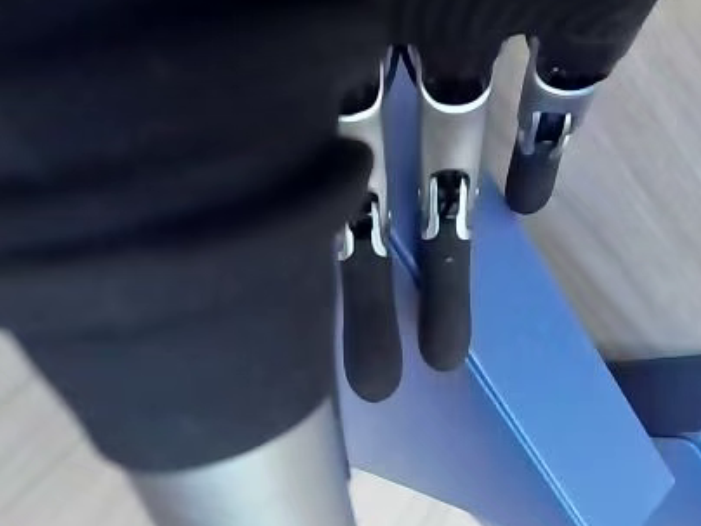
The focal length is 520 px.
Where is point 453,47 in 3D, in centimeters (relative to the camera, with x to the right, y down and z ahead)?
(1.4, -2.9, 7.8)

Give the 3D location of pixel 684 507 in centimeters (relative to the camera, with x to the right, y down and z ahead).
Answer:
(11.7, 8.5, 16.8)

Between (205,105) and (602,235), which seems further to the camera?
(602,235)

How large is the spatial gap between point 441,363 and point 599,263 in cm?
7.3

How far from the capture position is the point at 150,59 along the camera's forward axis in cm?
4.5

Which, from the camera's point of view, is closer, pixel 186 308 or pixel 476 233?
pixel 186 308

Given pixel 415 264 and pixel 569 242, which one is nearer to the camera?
pixel 415 264

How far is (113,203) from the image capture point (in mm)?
47

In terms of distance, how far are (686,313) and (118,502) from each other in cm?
29.3

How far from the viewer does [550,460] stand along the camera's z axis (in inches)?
5.15

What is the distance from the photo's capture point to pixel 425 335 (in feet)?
0.410

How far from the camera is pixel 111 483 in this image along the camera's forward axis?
0.289m

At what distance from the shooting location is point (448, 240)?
0.386 feet

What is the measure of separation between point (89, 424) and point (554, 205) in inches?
5.54

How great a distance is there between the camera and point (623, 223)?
0.150 metres

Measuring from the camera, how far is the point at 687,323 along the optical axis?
15.6 centimetres

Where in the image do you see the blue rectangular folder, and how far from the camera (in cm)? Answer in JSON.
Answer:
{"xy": [547, 391], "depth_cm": 13.5}
